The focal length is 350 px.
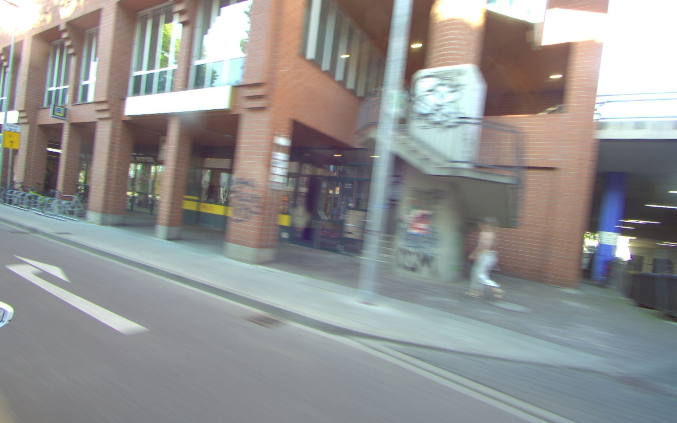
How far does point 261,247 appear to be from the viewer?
8440 millimetres

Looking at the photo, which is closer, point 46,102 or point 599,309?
point 599,309

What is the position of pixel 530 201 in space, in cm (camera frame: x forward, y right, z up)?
(1123, 616, 60)

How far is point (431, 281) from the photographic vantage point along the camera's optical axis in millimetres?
8591

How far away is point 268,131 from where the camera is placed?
827 cm

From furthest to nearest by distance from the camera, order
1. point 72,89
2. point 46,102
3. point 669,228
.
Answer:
point 669,228, point 46,102, point 72,89

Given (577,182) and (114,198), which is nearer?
(577,182)

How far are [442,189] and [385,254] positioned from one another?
8.70 ft

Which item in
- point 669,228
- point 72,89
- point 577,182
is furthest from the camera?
point 669,228

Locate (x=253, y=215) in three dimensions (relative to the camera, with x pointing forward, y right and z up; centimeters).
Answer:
(838, -208, 12)

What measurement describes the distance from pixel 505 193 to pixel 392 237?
3.87 metres

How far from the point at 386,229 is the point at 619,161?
8553 millimetres

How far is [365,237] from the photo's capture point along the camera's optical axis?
1104 centimetres

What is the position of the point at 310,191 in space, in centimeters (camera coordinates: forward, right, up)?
(1698, -146, 140)

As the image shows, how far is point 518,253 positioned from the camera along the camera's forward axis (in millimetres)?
11336

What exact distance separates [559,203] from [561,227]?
71cm

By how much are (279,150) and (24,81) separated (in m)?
15.4

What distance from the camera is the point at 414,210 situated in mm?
9042

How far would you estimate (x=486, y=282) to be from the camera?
7245 millimetres

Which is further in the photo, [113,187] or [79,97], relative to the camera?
[79,97]

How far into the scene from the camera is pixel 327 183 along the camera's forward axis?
492 inches

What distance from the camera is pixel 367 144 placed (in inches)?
365

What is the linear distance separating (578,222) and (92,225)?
16.1 metres
